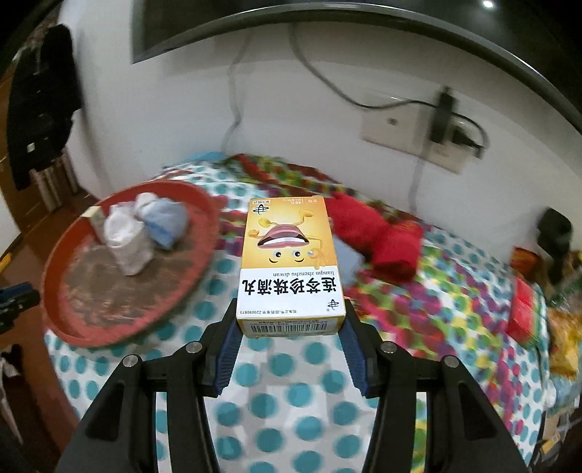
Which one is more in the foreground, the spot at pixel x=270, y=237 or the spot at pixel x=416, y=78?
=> the spot at pixel x=270, y=237
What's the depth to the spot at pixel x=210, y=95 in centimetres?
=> 38.4 cm
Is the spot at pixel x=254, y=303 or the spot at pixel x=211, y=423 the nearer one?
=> the spot at pixel x=254, y=303
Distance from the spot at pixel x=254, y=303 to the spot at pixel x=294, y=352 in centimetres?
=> 12.6 cm
